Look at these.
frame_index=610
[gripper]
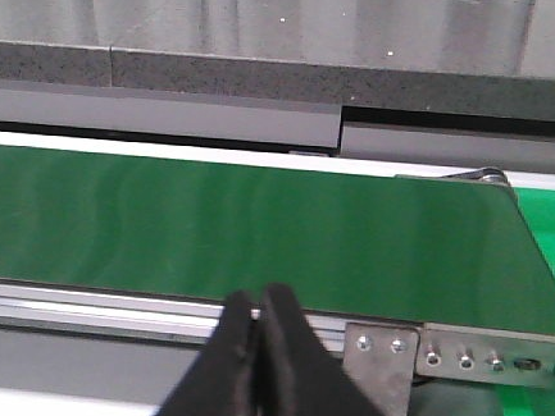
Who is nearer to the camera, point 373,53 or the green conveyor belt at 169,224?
The green conveyor belt at 169,224
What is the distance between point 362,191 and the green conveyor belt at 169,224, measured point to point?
0.13 metres
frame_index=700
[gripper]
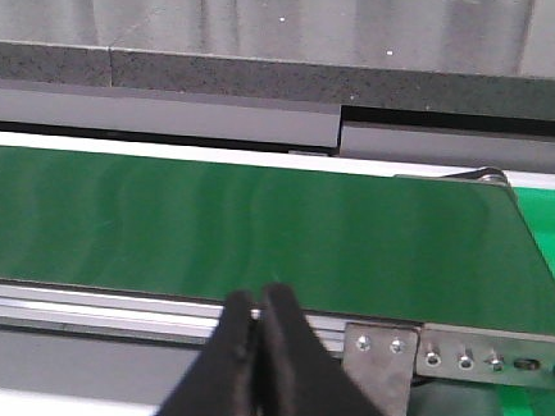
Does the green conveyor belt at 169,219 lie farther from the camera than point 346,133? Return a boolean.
False
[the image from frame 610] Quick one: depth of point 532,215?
0.50 metres
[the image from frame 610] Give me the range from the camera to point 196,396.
0.08 metres
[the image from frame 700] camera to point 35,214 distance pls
0.37 metres
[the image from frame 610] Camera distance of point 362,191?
0.41 metres
